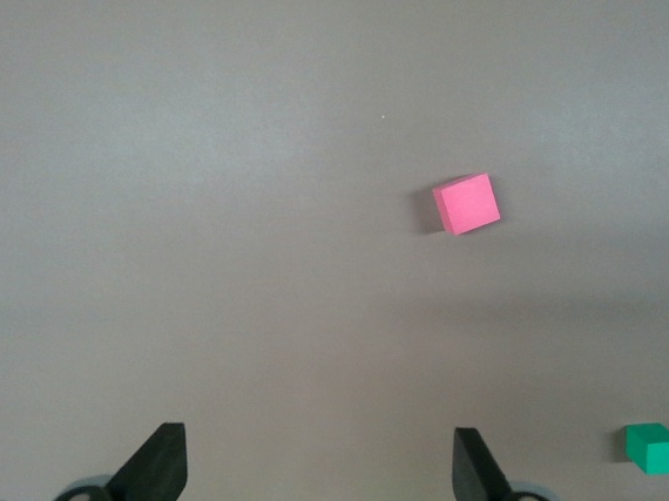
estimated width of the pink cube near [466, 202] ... 2.6 in.
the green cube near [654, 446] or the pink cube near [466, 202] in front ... The pink cube.
